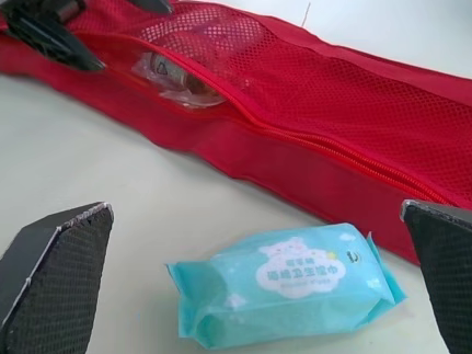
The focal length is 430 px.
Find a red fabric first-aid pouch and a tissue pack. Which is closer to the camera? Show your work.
Red fabric first-aid pouch: at (345, 132), depth ≈ 26.9 cm
Tissue pack: at (309, 281), depth ≈ 19.2 cm
Depths: 19.2 < 26.9
Answer: tissue pack
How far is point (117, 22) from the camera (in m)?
0.339
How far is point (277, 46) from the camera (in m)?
0.339
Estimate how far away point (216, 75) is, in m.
0.300
